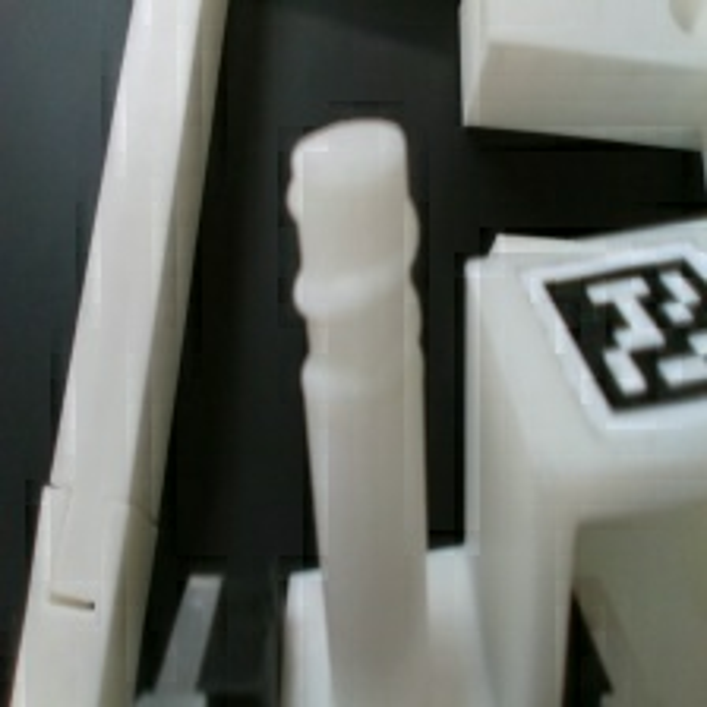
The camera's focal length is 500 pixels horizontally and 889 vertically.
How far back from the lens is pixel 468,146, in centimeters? 19.7 cm
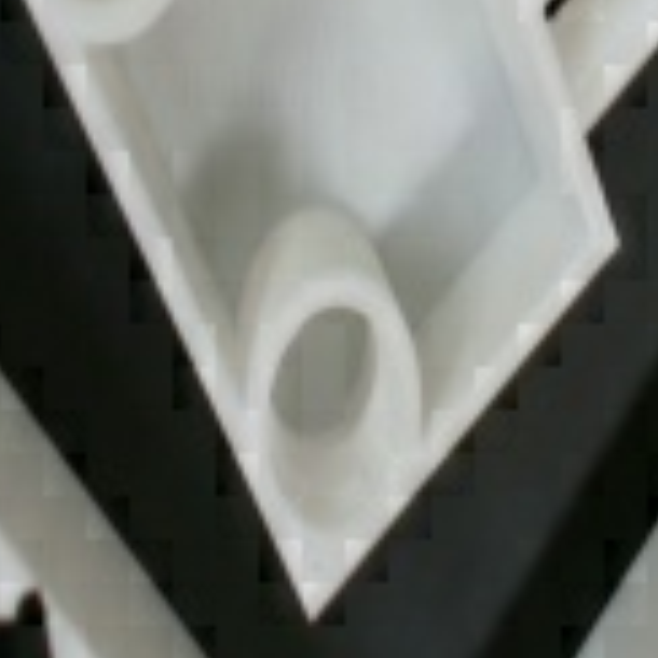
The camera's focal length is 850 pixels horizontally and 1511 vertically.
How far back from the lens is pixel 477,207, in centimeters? 18.4 cm
